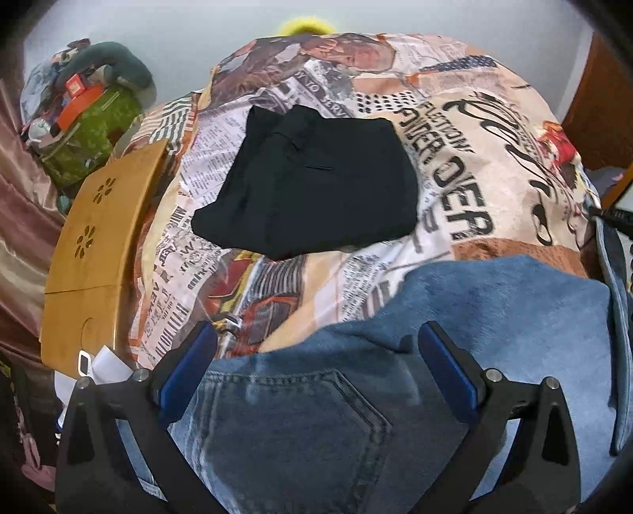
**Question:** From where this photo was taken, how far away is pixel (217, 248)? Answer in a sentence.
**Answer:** The range from the camera to pixel (217, 248) is 26.3 centimeters.

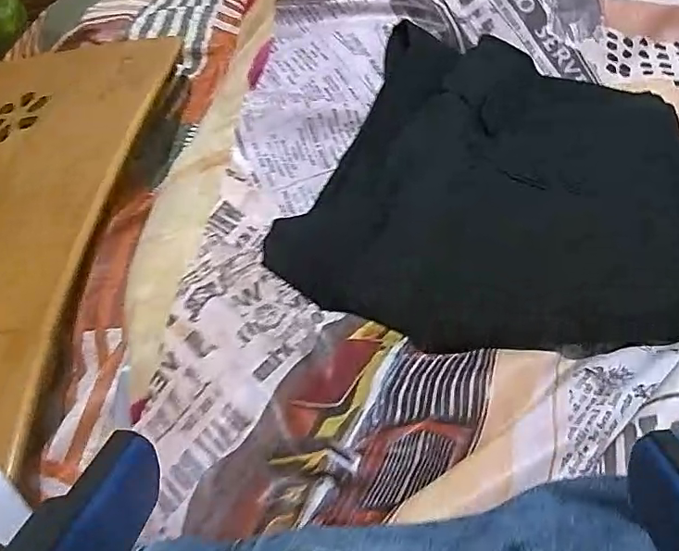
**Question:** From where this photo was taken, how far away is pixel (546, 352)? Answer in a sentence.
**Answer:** The range from the camera to pixel (546, 352) is 29.8 centimeters.

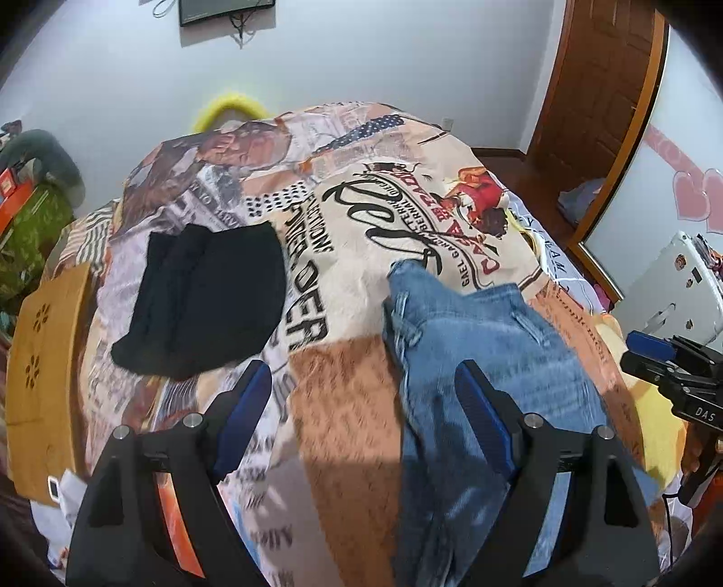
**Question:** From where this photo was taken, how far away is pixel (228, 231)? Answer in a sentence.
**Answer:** The range from the camera to pixel (228, 231) is 42.9 centimeters.

